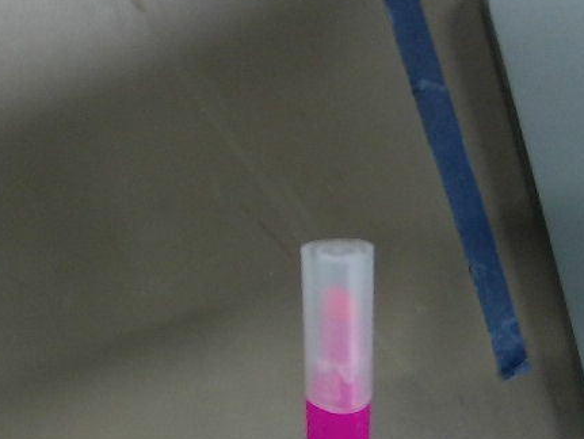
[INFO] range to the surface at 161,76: 0.196 meters
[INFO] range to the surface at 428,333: 0.209 meters
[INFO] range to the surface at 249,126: 0.198 meters
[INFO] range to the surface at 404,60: 0.192 meters
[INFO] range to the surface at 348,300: 0.135 meters
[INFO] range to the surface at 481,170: 0.197 meters
